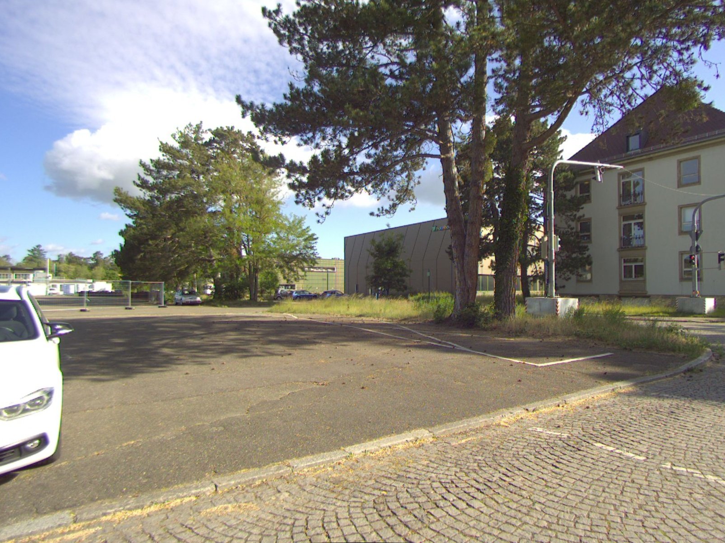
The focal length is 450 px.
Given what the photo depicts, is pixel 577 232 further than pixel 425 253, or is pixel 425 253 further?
pixel 425 253

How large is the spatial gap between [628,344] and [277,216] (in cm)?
4281

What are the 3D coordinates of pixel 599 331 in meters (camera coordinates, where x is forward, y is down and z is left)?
(11.67, 1.53, -6.21)

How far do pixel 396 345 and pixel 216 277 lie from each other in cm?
3578

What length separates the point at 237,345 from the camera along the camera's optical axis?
31.8 feet

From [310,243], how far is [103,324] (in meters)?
28.3

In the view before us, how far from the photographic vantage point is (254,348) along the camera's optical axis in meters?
9.48

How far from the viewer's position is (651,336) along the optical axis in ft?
33.5

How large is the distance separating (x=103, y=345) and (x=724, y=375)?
1158 centimetres

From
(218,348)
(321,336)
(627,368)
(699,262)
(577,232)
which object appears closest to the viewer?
(627,368)

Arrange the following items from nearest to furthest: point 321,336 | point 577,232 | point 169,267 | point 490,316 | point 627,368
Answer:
point 627,368
point 321,336
point 490,316
point 577,232
point 169,267

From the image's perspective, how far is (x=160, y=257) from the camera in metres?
42.7

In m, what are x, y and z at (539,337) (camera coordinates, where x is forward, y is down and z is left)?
(11.63, 1.66, -4.64)

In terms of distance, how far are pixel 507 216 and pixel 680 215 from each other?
27.7 metres

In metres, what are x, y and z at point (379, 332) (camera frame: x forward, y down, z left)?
(12.36, 1.63, -0.46)

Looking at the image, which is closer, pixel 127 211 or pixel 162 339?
pixel 162 339

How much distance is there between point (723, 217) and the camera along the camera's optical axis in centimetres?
3203

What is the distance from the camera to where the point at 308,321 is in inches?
586

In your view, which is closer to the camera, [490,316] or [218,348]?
[218,348]

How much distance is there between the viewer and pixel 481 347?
10028 mm

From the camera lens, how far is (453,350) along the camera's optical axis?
9.52m

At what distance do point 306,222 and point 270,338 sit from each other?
31.4 m

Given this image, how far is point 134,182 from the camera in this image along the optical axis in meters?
46.7
